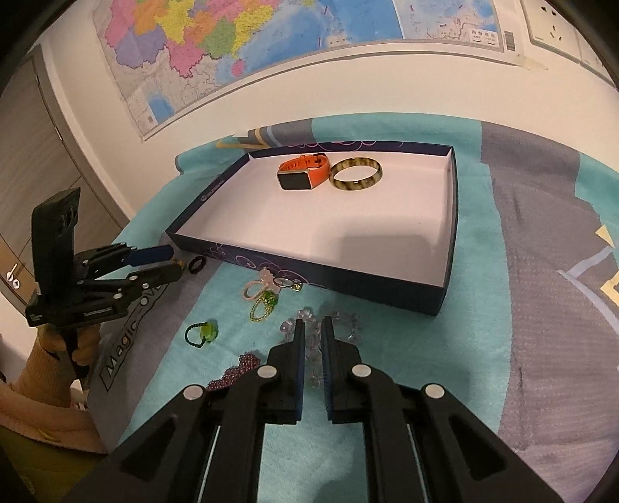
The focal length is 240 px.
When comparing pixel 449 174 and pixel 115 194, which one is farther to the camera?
pixel 115 194

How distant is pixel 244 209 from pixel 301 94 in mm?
218

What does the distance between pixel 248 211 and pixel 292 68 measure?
246 mm

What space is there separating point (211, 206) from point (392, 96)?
294mm

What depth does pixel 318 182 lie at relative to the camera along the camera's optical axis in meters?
0.261

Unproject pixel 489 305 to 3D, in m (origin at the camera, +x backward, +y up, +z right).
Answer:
(-0.125, -0.025, 0.120)

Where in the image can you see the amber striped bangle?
(356, 174)

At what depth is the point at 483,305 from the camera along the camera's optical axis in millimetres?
127

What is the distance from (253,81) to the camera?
0.312 m

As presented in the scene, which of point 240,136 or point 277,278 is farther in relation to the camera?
point 240,136

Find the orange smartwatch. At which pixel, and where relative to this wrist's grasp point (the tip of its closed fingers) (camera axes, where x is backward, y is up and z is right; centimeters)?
(303, 172), offset (-11.8, 14.1, -0.9)

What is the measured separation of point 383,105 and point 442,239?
0.231m

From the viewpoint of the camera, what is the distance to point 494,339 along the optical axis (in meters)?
0.111

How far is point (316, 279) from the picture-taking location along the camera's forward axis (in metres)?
0.167

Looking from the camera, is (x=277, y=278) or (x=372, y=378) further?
(x=277, y=278)

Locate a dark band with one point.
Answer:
(203, 333)

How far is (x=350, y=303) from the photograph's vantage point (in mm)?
161

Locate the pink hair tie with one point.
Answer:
(255, 288)

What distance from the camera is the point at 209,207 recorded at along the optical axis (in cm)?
29.3

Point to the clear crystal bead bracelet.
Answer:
(314, 356)

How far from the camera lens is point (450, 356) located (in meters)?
0.117

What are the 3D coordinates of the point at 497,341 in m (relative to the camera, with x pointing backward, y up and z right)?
(-0.109, -0.046, 0.116)
